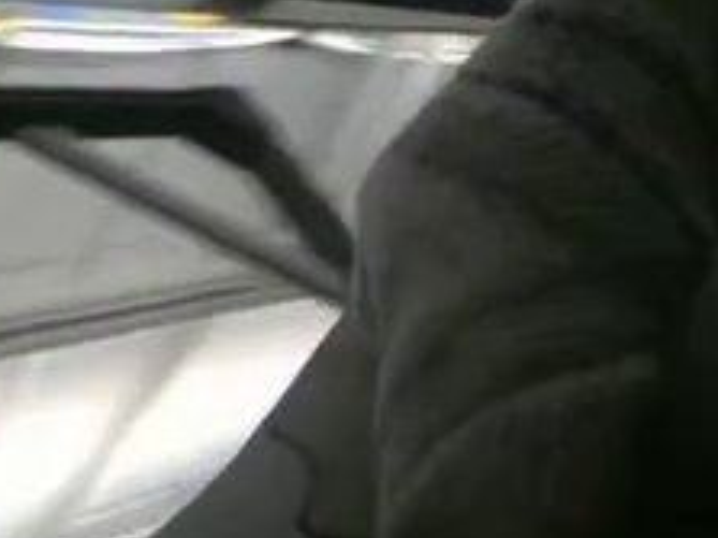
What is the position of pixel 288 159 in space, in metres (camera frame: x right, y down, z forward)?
(-0.061, -0.095, 0.892)

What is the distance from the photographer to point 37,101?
0.774m

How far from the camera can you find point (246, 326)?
4.222 metres

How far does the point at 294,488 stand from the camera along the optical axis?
0.066 metres

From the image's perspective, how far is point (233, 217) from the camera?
82.4 centimetres

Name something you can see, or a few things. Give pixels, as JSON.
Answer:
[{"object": "cloth bunches", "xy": [558, 223]}]

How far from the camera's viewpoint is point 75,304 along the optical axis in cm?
362.3

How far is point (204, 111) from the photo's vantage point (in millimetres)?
883

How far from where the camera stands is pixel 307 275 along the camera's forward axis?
831 millimetres

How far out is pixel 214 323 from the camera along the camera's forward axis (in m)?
4.082
